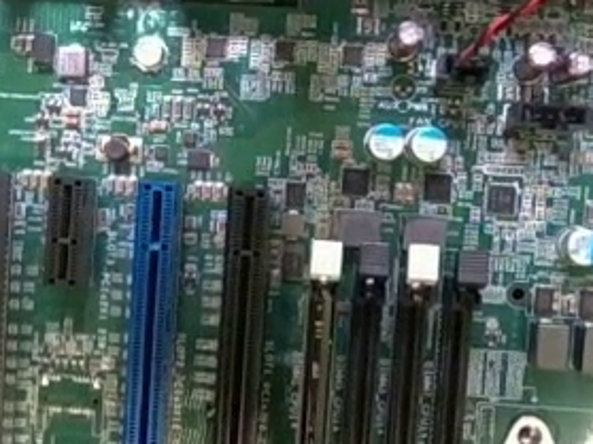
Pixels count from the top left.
Input: What's the distance to the motherboard seen at (224, 238) from the camera position, in cm?
Output: 19.5 centimeters
Input: Range to point (313, 394), in cm?
Output: 19.4 centimeters
Input: need distance point (483, 243) to the motherboard seen at (224, 238)
Give it in cm.
Output: 6.0 centimeters
Input: From where this photo was taken, how far away is point (96, 154), in cm?
Output: 19.6 centimeters
Input: Point (483, 243) — depth, in cm?
Output: 19.5 centimeters
Input: Quick one: depth of point (421, 247), in cm?
Output: 17.7 centimeters
